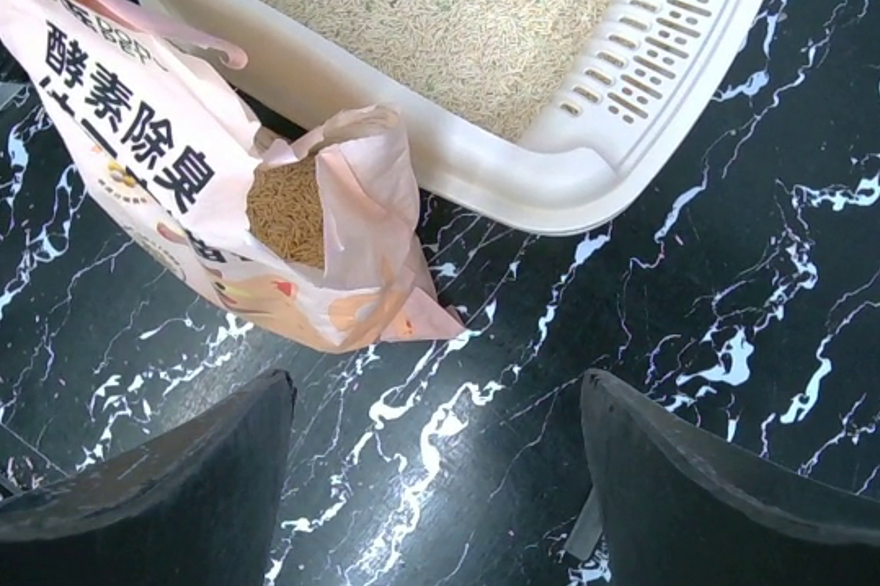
the bag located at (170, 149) left or right of hand	Left
the bag depth (from camera)	26.7 centimeters
